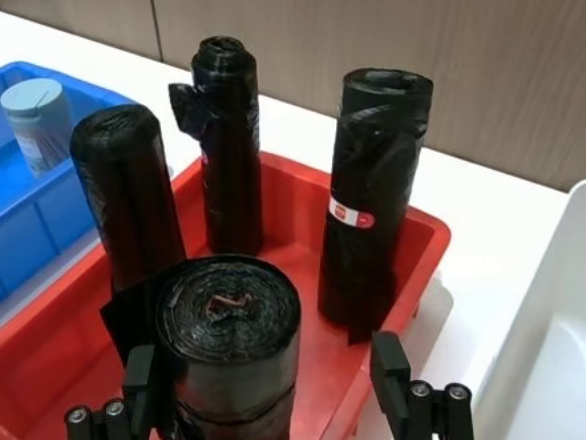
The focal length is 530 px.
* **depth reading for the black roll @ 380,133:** 256 millimetres.
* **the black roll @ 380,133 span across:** 42 millimetres.
